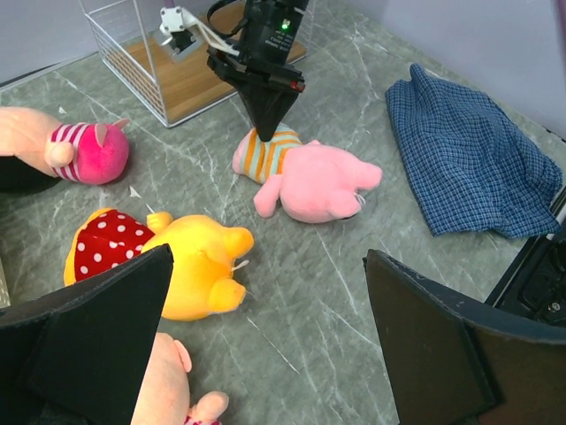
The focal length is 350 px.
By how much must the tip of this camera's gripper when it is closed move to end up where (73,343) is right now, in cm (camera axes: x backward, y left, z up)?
(6.8, 4.3, -1.3)

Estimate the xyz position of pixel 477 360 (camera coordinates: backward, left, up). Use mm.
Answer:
(-64, -37, -27)

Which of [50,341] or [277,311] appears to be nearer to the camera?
[50,341]

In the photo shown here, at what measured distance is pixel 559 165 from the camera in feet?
1.867

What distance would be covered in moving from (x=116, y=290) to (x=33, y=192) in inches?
17.59

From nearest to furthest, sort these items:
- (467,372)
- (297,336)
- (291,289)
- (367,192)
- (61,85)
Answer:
(467,372)
(297,336)
(291,289)
(367,192)
(61,85)

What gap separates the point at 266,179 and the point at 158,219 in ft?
0.470

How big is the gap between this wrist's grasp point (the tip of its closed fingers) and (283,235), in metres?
0.304

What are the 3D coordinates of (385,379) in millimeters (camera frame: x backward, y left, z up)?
(-378, -114, -181)

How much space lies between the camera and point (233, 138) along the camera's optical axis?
526 millimetres

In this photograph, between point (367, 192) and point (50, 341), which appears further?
point (367, 192)

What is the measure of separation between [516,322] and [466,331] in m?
0.013

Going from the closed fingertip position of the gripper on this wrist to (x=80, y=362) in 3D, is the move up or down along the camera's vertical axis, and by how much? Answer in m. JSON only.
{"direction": "down", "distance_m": 0.018}

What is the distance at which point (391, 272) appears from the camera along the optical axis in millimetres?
116

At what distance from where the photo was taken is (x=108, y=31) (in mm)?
574

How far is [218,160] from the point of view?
0.502m

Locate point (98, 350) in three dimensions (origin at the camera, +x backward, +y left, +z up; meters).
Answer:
(-0.092, 0.049, -0.036)

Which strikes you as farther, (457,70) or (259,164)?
(457,70)

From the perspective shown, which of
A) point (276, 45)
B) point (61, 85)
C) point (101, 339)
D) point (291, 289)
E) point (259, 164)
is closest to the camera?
point (101, 339)

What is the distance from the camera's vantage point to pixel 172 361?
304mm

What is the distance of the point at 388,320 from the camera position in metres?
0.117

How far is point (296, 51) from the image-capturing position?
629 mm

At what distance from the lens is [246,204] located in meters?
0.471

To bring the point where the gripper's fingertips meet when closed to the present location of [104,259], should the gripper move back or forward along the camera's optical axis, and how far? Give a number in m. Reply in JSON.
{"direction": "forward", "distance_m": 0.201}

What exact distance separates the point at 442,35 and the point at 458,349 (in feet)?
2.559

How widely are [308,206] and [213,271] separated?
13.6cm

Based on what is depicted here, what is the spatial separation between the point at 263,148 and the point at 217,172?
8.4 cm
